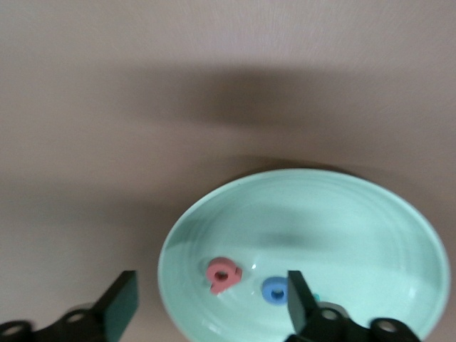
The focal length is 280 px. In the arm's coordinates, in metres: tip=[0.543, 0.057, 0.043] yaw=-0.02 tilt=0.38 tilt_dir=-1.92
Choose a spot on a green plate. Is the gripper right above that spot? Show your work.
Green plate: pixel (366, 252)
Spot straight below the gripper: (224, 229)
Error right in the image ~ 0.104 m
Error up in the image ~ -0.014 m
Image right, in the arm's axes = (cos(yaw), sin(yaw)) = (cos(-0.02), sin(-0.02)) = (1.000, -0.020)
Image up, in the arm's axes = (-sin(yaw), cos(yaw)) = (0.020, 1.000)
Move = error right * image right + error up * image up = 0.104 * (1.000, -0.020) + (-0.014) * (0.020, 1.000) = (0.104, -0.016) m
New position = tip + move = (0.543, 0.057) + (0.104, -0.016) = (0.647, 0.041) m
Length of the move = sqrt(0.104**2 + (-0.016)**2) = 0.105 m
Lined up (within 0.02 m)? 0.105 >= 0.02, so no
